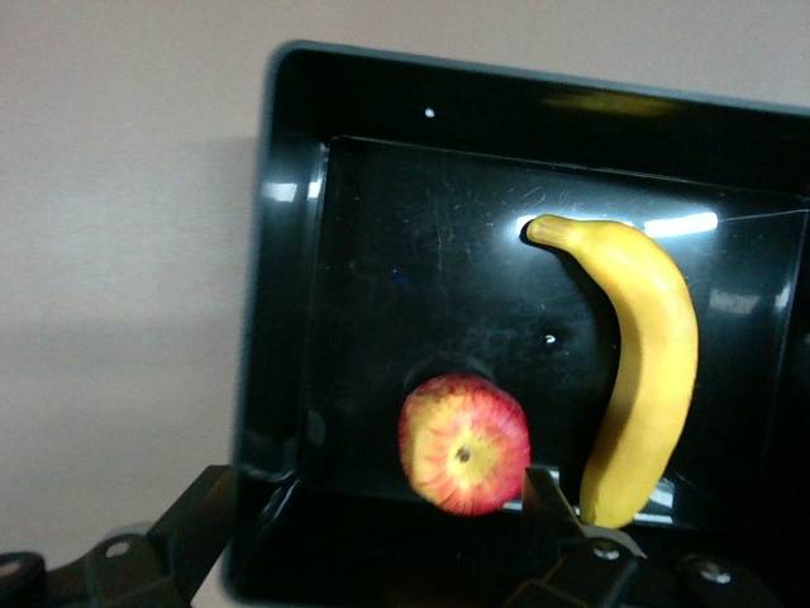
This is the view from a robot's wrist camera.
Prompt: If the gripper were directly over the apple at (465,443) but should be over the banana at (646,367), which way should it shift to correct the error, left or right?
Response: right

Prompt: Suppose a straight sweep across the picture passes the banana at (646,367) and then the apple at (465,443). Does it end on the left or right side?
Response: left

